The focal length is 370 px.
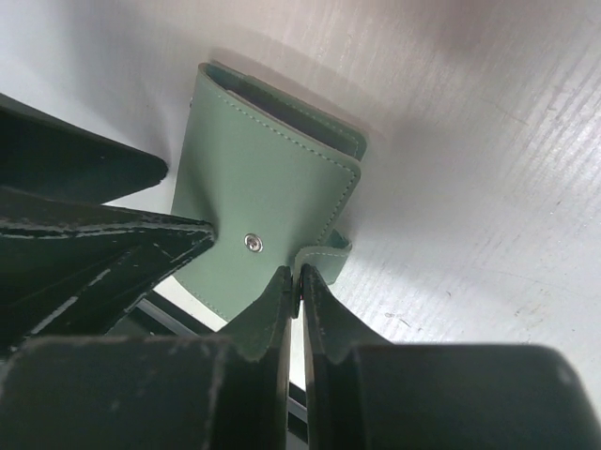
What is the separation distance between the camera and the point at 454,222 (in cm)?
14.1

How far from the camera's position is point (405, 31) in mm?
124

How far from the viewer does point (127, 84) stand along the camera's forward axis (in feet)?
0.59

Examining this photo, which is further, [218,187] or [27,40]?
[27,40]

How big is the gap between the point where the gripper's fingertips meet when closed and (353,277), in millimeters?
31

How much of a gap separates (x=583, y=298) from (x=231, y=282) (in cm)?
14.6

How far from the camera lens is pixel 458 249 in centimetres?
14.4

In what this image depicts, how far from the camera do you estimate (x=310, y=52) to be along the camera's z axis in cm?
14.1

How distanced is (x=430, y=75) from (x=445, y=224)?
5.4 cm

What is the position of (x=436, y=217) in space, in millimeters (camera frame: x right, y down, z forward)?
(51, -3, 142)

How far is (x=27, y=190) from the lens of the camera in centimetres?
15.4

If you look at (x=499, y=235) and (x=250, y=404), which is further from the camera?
(x=499, y=235)

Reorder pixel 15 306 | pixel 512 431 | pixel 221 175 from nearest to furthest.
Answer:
pixel 512 431 < pixel 15 306 < pixel 221 175

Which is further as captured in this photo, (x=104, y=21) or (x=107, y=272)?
(x=104, y=21)

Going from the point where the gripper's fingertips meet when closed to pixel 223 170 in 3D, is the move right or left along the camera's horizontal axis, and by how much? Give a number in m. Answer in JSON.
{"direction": "left", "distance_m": 0.033}

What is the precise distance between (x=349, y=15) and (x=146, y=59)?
3.81 inches

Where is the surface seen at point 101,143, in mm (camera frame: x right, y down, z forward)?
(-89, -35, 163)

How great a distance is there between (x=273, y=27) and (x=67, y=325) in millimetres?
133

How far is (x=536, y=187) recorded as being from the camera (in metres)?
0.13

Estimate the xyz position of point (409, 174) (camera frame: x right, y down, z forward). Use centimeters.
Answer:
(4.0, -1.9, 14.0)

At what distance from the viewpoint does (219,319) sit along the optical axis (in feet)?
0.73

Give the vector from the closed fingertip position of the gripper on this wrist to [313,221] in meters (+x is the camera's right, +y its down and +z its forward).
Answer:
(0.005, -0.019, 0.005)

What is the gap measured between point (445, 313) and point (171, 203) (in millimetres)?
147

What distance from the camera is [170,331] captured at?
0.24 meters

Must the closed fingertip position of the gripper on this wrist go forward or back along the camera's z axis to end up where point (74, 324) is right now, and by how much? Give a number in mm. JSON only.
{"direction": "back", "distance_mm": 21}

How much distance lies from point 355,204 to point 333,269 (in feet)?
0.10

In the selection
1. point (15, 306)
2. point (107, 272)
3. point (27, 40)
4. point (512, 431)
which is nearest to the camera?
point (512, 431)
